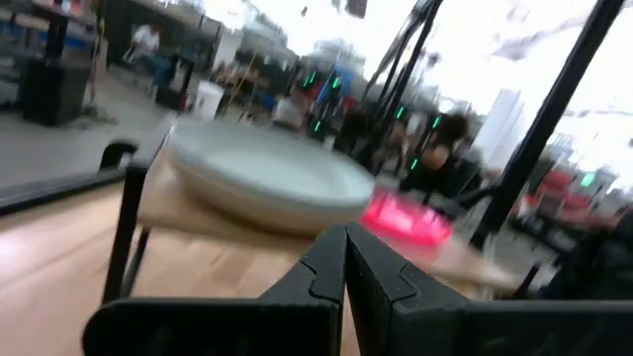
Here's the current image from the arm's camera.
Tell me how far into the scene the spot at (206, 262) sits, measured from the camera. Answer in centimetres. 44.4 centimetres
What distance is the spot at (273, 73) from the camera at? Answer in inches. 194.7 inches
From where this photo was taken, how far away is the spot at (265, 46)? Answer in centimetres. 487.6 centimetres
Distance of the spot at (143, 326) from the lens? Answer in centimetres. 3.4 centimetres
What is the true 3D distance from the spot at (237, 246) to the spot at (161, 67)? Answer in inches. 224.7 inches
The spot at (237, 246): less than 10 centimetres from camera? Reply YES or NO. NO
